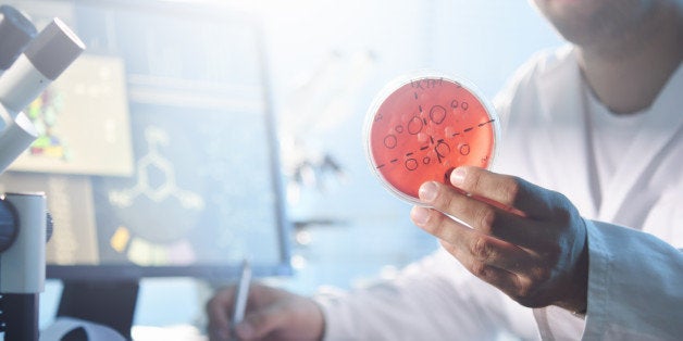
[request] When you look at this picture and think about how far things are from the camera, which would you say is nearer, the pen at x=241, y=293 or the petri dish at x=427, y=131?
Options: the petri dish | the pen
[reply] the petri dish
[request] what is distance between the pen at x=241, y=293 and the petri dish at x=427, y=131
Options: 32.6 centimetres | 22.8 centimetres
[reply] 32.6 centimetres
[request] 10 centimetres: is the petri dish at x=427, y=131 wider than that?
Options: No | Yes
[reply] No
